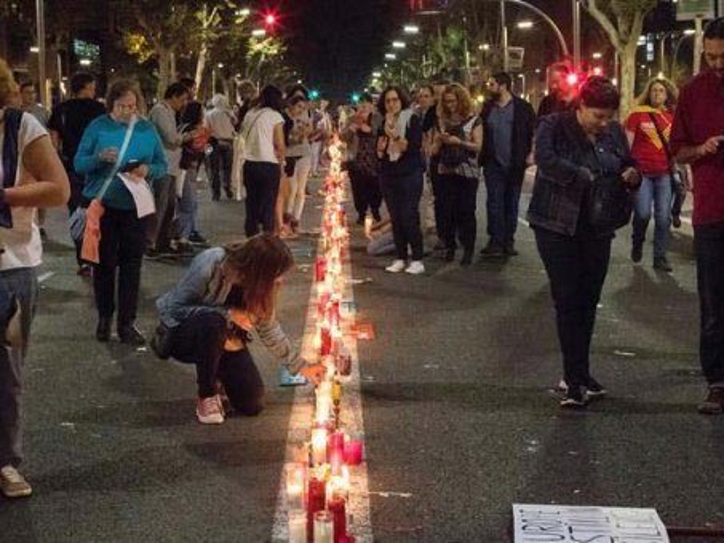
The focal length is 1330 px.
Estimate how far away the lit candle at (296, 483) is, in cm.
486.3
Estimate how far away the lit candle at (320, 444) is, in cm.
468.4
